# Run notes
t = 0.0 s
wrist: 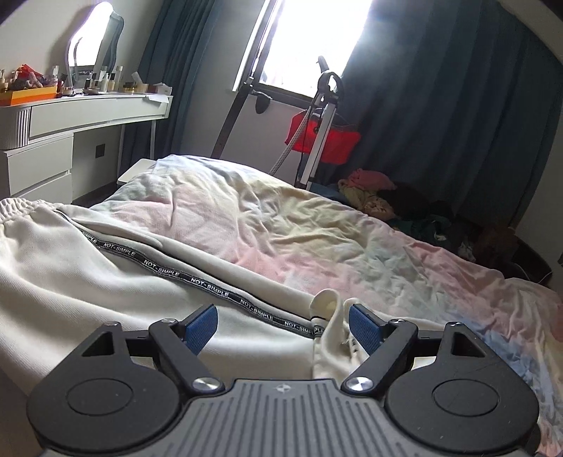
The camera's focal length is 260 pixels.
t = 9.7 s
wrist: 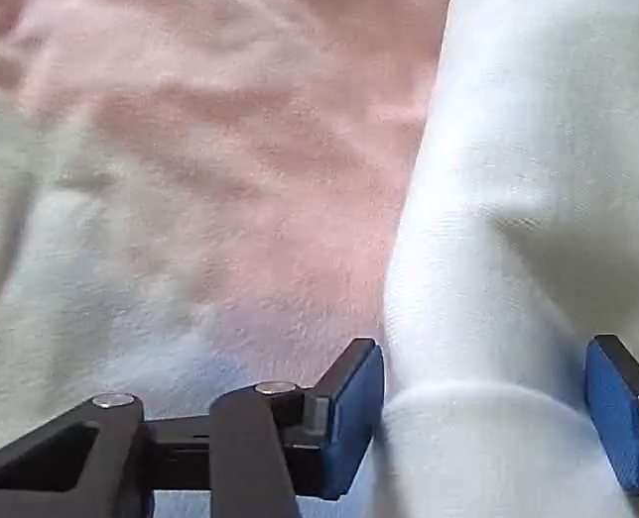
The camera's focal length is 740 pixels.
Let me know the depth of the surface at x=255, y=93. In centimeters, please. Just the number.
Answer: 21.5
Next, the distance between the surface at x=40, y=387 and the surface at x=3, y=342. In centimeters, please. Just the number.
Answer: 1.4
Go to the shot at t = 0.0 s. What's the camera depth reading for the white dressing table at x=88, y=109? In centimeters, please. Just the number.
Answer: 79.0
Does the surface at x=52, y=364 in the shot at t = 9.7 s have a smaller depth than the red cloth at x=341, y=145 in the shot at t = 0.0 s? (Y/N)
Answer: Y
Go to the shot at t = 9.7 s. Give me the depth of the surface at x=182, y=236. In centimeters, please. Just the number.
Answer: 18.8
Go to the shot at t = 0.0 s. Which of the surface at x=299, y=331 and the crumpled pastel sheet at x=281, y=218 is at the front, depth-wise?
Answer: surface at x=299, y=331
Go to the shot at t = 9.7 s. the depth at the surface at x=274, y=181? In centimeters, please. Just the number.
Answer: 20.3
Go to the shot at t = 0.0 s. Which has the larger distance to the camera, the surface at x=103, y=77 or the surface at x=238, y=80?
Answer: surface at x=238, y=80
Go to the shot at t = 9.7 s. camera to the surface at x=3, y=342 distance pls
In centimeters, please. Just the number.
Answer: 16.3
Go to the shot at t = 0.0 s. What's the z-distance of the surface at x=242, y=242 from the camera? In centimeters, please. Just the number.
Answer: 41.4
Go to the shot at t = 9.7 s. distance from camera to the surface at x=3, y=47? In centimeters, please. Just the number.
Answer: 20.3
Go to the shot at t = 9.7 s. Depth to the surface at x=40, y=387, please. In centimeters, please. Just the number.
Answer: 16.0
